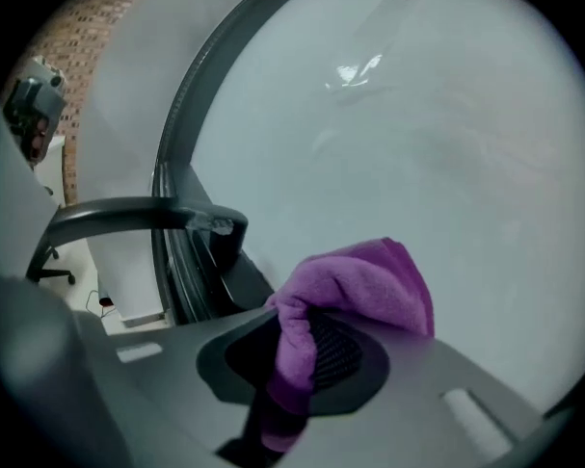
Find the cloth and give the pixel. Answer in JSON.
Answer: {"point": [358, 284]}
From where this photo was taken, how far away is pixel (346, 290) in centimeters? Answer in JSON.
Answer: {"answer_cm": 7.9}
I need the actual distance from pixel (230, 298) to pixel (345, 343), not the on-screen one. Give it in centimeters. Answer in JSON.
Answer: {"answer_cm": 8.0}
